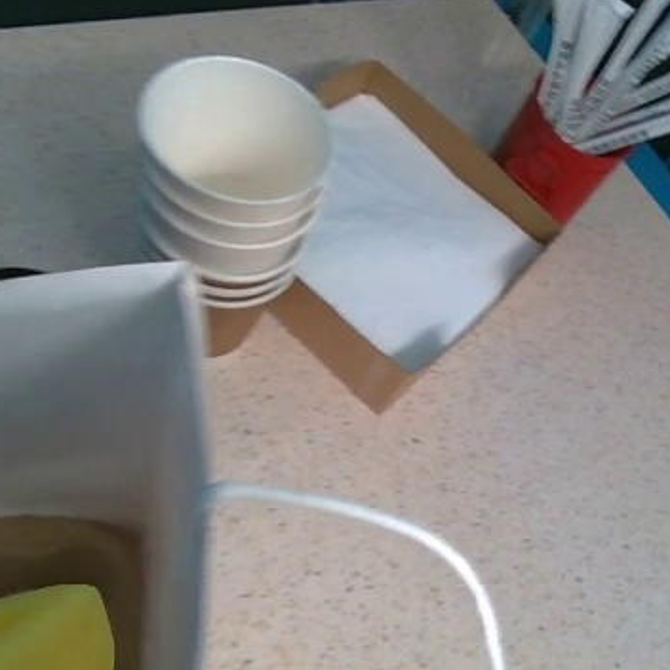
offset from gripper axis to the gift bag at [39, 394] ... 12 cm left and 4 cm down
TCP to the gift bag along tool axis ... 12 cm
